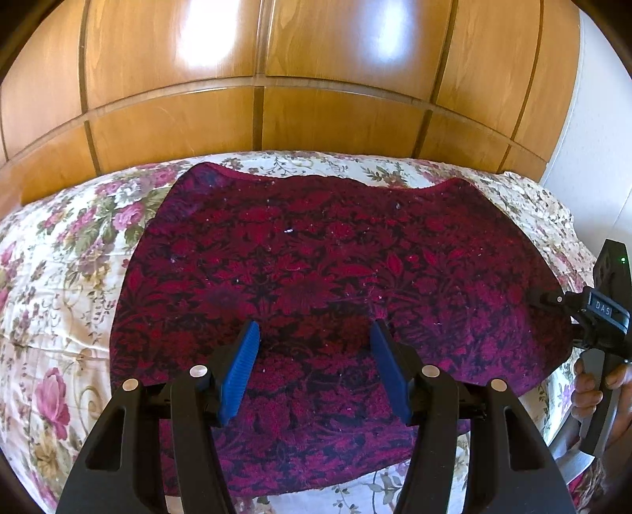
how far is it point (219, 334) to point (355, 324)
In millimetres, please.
It's about 71 millimetres.
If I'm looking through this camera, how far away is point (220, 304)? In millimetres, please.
It's about 123 millimetres away.
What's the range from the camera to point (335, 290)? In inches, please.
Point (335, 290) sits about 5.4 inches away.
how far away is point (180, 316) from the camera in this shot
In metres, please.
0.114 metres, roughly.
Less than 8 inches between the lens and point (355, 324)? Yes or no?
yes
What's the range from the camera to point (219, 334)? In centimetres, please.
The camera is 11.3 centimetres from point (219, 334).
